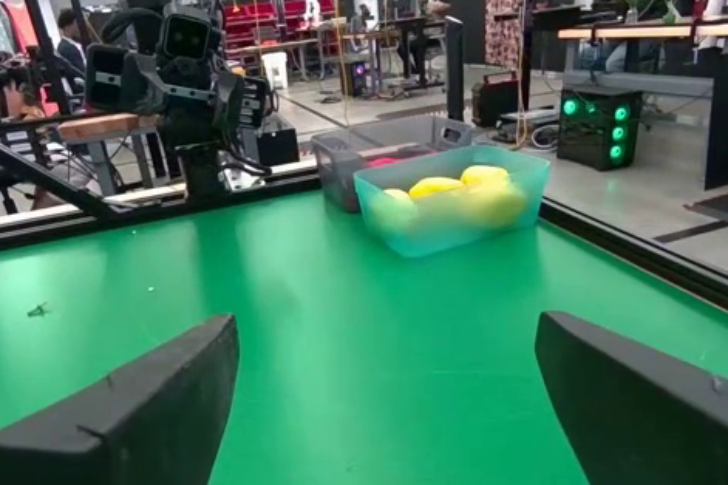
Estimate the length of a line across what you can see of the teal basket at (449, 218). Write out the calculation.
Actual size ≈ 20.7 cm
Edges: (366, 219), (548, 177)
Apparent size = √((548 − 366)² + (219 − 177)²) = 187 px
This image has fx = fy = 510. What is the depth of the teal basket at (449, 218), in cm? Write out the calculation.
Depth = focal length × actual size / apparent size = 510 × 20.7 / 187 = 56.5 cm
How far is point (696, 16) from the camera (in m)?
2.953
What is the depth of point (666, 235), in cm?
241.8
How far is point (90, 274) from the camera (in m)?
0.583
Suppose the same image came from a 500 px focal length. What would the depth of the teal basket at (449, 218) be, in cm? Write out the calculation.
Depth = focal length × actual size / apparent size = 500 × 20.7 / 187 = 55.3 cm
